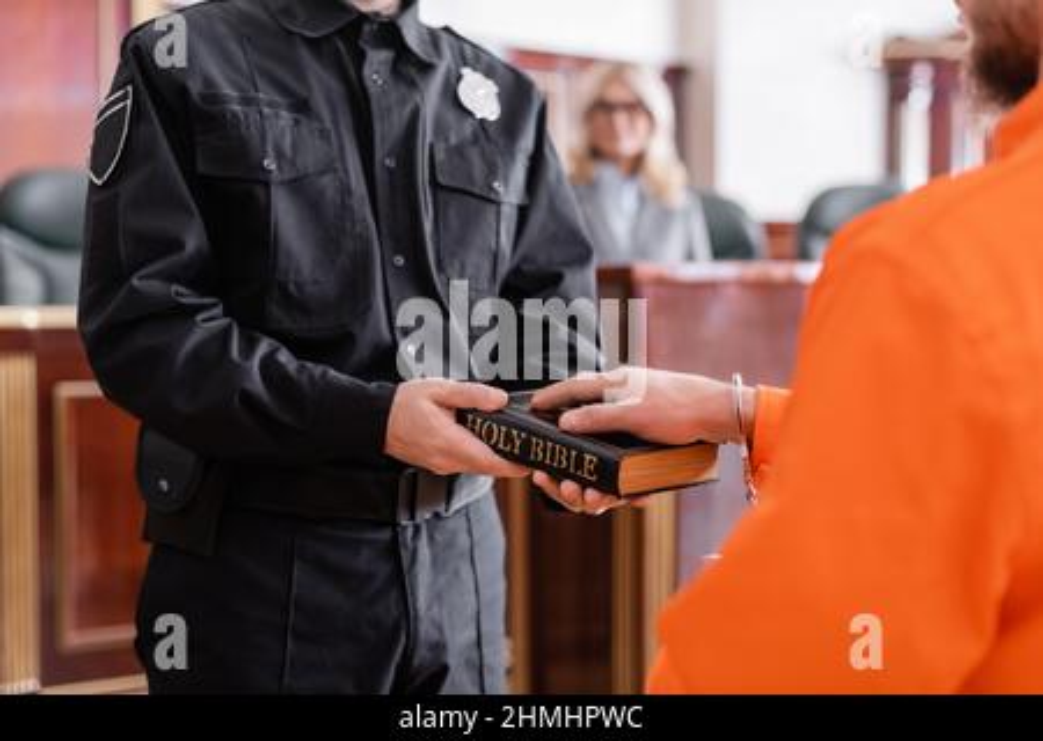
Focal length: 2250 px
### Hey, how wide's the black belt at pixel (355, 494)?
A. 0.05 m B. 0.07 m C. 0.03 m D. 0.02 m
A

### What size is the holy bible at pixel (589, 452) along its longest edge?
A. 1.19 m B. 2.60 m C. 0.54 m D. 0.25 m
D

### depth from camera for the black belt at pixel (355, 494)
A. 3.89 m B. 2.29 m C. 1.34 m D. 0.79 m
B

